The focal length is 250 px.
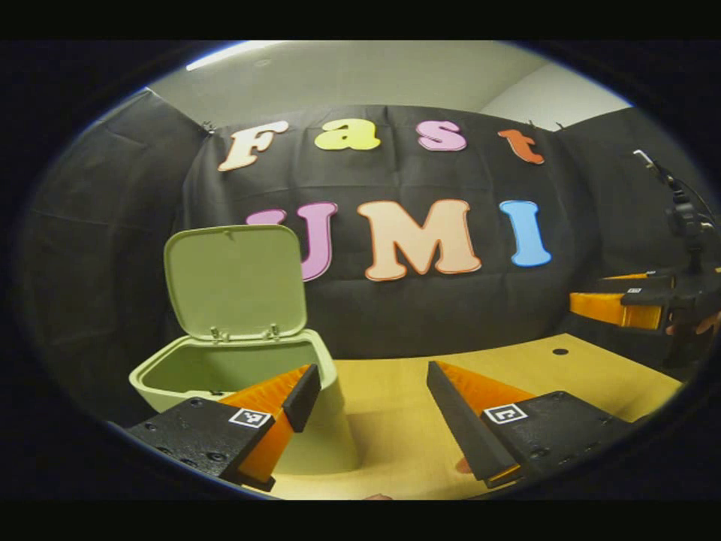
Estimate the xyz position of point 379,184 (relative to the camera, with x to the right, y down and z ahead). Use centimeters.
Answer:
(5.8, -31.1, 70.8)

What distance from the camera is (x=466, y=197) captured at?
2.212 ft

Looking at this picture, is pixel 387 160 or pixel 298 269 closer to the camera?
pixel 298 269

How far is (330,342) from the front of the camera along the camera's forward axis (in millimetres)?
739

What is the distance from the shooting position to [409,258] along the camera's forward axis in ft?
2.258

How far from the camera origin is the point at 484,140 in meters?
0.706

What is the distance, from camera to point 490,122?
0.720 meters

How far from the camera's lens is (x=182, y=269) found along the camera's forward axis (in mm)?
258

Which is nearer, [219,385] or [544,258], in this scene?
[219,385]

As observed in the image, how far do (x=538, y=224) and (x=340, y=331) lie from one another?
809mm

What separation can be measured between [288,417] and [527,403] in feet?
0.348

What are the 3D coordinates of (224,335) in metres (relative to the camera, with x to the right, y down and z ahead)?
(-0.194, 0.103, 0.283)

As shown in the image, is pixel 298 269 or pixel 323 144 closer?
pixel 298 269

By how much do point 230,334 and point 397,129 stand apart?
91.6 centimetres

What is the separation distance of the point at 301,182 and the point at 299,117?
0.445m

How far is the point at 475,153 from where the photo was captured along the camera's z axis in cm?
69.8

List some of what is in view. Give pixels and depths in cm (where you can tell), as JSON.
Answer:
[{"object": "green desktop bin", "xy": [324, 439]}, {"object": "wooden table", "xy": [402, 421], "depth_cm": 42.7}]

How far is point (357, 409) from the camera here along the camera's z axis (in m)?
0.492
